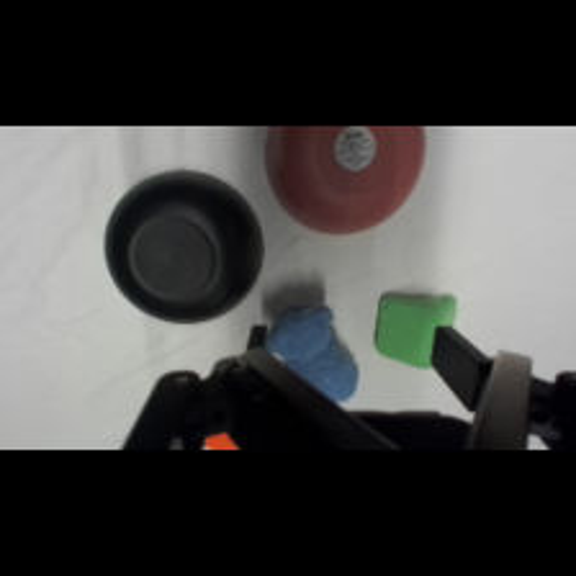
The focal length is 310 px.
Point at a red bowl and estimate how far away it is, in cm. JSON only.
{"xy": [345, 173], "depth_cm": 33.3}
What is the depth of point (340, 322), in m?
0.400
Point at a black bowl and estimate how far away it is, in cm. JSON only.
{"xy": [183, 245], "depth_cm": 30.3}
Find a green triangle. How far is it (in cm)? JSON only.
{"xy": [412, 327], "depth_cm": 36.6}
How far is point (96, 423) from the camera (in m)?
0.410
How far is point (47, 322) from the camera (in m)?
0.371
